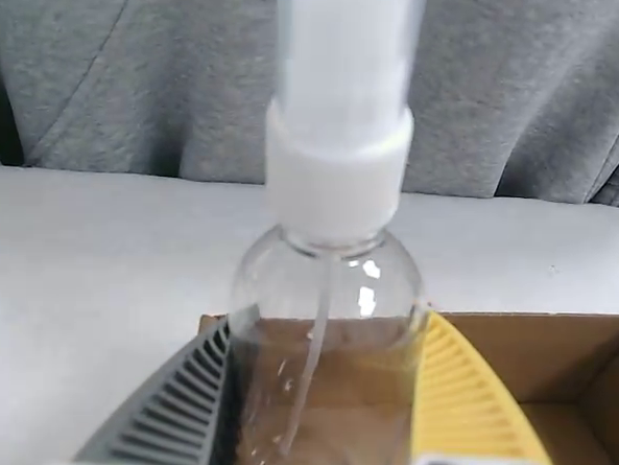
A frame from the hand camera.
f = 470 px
depth to the spot at [236, 75] (inches) = 12
greater camera distance (the spot at [534, 270], the spot at [117, 366]) = spot at [534, 270]
the spot at [462, 242] camera distance (inches) = 13
viewer distance to the spot at [214, 423] (inches) = 4
the spot at [54, 274]/the spot at [451, 233] farther from lens = spot at [451, 233]
